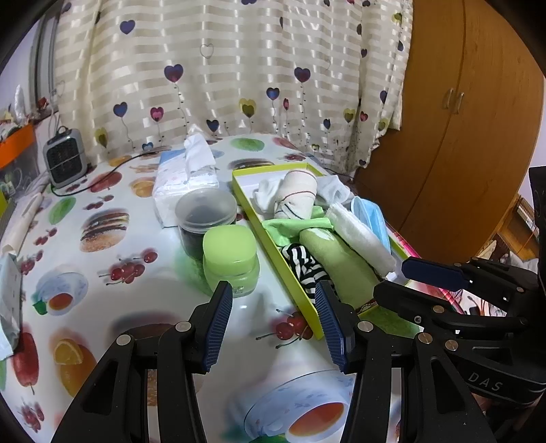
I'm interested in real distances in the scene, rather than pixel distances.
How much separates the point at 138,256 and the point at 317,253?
21.9 centimetres

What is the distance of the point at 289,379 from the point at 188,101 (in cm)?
74.0

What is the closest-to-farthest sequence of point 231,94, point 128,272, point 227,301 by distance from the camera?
point 227,301, point 128,272, point 231,94

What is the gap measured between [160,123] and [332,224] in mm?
613

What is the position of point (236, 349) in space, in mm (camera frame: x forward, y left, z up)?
(169, 33, -108)

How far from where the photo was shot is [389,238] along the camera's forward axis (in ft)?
0.827

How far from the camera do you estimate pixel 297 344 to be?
17.8cm

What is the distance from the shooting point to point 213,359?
0.240ft

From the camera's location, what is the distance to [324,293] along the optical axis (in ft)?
0.347

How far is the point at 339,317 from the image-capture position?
0.084m

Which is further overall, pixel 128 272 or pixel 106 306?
pixel 128 272

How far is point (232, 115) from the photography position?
2.107 feet

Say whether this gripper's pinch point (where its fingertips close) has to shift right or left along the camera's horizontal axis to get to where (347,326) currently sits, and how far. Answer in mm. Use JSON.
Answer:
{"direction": "right", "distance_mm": 31}

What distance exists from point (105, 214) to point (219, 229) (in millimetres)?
250

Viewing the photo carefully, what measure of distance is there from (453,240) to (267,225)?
0.905 meters

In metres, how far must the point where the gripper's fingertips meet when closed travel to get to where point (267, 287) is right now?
0.096

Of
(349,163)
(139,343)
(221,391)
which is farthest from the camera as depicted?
(349,163)

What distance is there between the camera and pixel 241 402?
0.131 metres

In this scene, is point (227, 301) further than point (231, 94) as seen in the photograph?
No

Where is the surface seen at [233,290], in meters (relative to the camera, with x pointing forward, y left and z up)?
(0.193, 0.037, -0.057)

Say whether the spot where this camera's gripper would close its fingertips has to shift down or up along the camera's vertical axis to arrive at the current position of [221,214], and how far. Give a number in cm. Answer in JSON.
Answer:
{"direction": "up", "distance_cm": 5.2}

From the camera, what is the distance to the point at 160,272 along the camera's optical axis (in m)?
0.216

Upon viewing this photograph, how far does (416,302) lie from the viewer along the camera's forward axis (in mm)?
99

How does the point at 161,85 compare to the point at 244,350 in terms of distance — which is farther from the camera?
the point at 161,85

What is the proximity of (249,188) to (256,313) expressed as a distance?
22.1 cm

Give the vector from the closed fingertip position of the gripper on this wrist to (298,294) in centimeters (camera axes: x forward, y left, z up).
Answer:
(6.5, -2.6, -2.7)

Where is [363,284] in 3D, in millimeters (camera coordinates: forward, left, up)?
(189, -90, -52)
